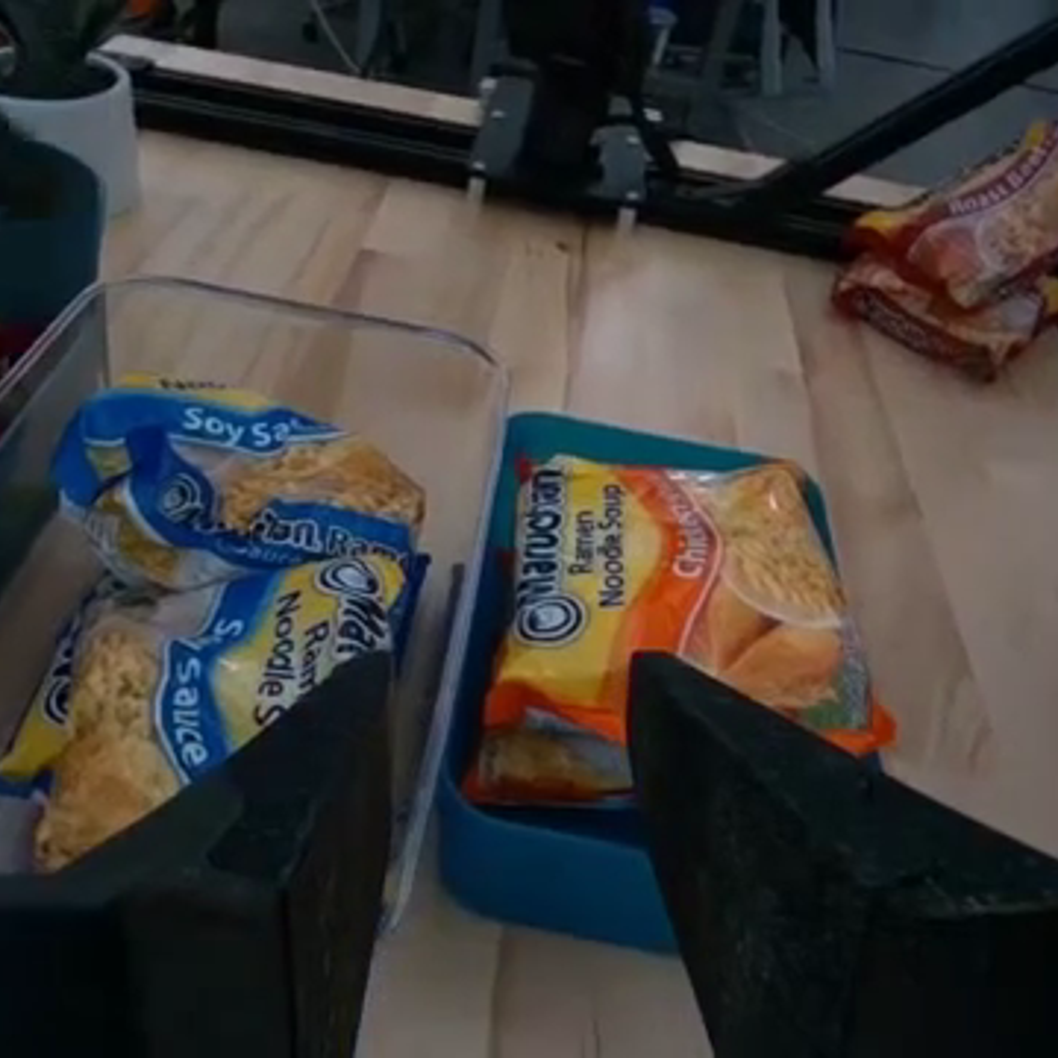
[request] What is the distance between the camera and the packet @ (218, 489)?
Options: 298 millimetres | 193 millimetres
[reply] 298 millimetres
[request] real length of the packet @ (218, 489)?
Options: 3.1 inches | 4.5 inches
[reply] 4.5 inches
